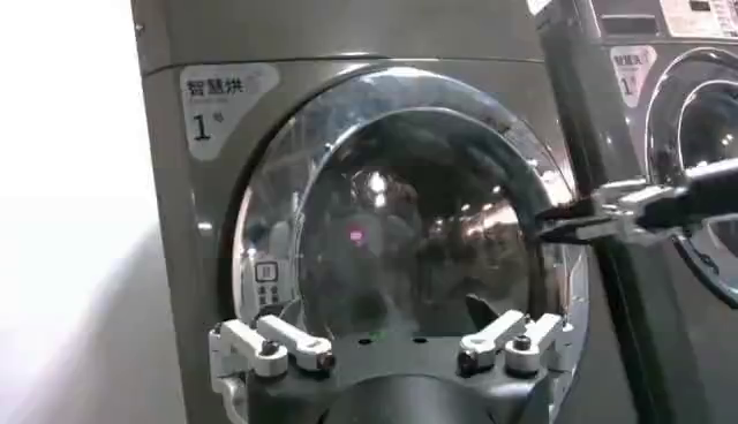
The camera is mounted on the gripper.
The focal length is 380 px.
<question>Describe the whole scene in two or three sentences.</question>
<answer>A grey front-loading laundry machine with a round, reflective glass door fills most of the view, and a similar machine stands to its right. A dark gripper with white linkages is at the bottom edge, and another robotic gripper reaches in from the right. The area on the left is a bright, pale surface with a soft shadow.</answer>
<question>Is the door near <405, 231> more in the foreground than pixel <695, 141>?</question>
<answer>yes</answer>
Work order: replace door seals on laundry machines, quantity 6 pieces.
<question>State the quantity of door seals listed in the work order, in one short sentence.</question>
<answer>The work order lists 6 pieces.</answer>
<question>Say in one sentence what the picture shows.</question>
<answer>The picture shows robot grippers in front of a grey front-loading laundry machine with a round glass door, with a similar machine beside it.</answer>
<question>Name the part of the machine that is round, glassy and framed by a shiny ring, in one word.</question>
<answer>Door</answer>
